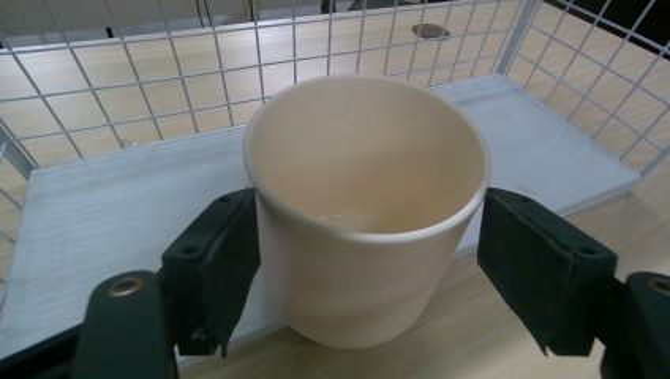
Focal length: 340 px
At what distance from the camera does the cup @ 364,207 appear in centimetres? Round it. 20
At what distance from the camera does the surface at 139,62 appear in centimetres? Round it. 34
At what distance from the camera does the surface at 465,153 appear in centimetres? Round it. 13
At what distance from the camera does the surface at 237,56 appear in centimetres? Round it. 35
At what distance from the camera does the surface at 204,228 appear in centimetres? Round it. 8
At what distance from the camera does the surface at 233,125 appear in centimetres? Round it. 26
